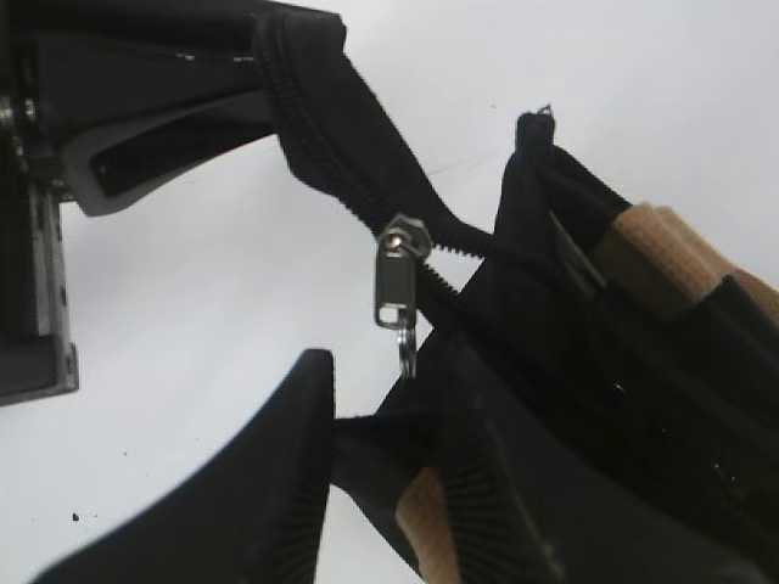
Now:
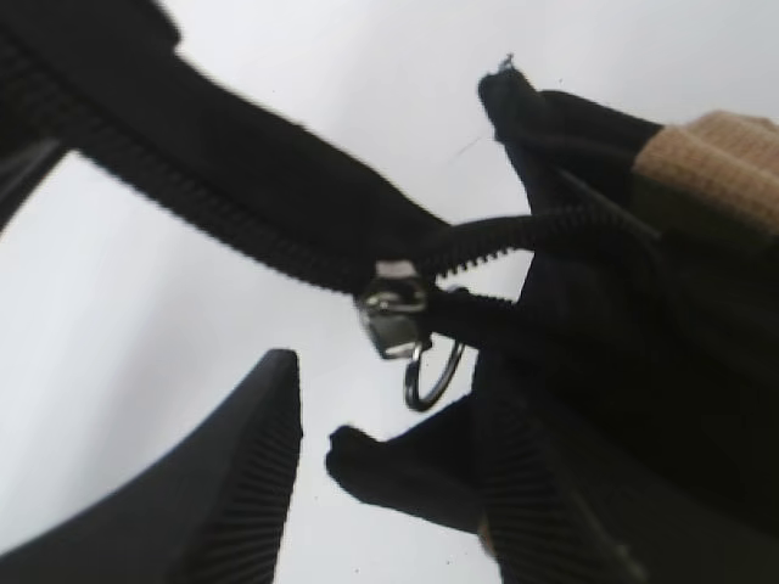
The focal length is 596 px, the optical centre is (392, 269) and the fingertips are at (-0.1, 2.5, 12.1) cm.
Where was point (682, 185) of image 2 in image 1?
[643, 247]
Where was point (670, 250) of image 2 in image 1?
[609, 299]
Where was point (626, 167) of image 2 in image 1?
[608, 220]
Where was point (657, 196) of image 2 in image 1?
[621, 250]
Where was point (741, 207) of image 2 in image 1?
[678, 275]
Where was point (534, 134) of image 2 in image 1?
[549, 169]
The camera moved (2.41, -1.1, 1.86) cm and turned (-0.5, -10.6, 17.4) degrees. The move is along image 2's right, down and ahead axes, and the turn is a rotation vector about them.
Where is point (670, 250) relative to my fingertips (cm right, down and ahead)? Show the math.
In image 1: (609, 299)
Lens distortion: small
With the camera's turn undone = (609, 299) rotated by (0.5, 10.6, -17.4) degrees = (741, 206)
Disparity in x = 741 − 670 = 71 px
Pixels from centre = 741 − 392 = 349 px
Depth = (focal length × move right − pixels from centre × move ahead) / disparity = (596 × 2.41 − 349 × 1.86) / 71 = (1436.36 − 649.14) / 71 = 787.22 / 71 = 11.1 cm
Right of the camera = (x − centre x) × depth / focal length = (670 − 392) × 11.1 / 596 = 5.2 cm
Down from the camera = (y − centre y) × depth / focal length = (250 − 269) × 11.1 / 596 = -0.4 cm
Offset = (right, down, depth) − fingertips = (5.2, -0.4, 11.1) − (-0.1, 2.5, 12.1) = (5.3, -2.9, -1.0) cm
Would the fingertips close on that exact spot? no
